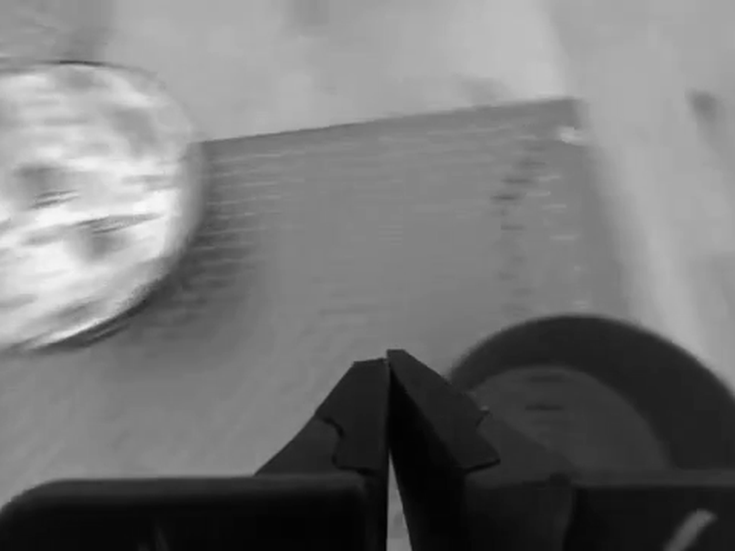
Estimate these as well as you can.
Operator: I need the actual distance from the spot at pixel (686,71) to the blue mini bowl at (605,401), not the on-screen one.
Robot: 349 millimetres.
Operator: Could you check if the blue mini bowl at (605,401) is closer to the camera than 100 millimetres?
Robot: No.
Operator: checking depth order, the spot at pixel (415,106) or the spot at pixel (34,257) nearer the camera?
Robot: The spot at pixel (34,257).
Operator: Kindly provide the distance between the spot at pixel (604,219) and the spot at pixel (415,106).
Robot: 219 millimetres.
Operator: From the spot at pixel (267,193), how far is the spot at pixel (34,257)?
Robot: 111 millimetres.
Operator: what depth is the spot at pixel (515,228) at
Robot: 239 millimetres.
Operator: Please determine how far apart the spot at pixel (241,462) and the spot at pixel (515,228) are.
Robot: 165 millimetres.
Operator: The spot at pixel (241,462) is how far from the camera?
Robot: 213 millimetres.
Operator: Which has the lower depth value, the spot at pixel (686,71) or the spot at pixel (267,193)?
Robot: The spot at pixel (267,193).
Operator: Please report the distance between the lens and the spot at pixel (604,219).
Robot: 238 millimetres.
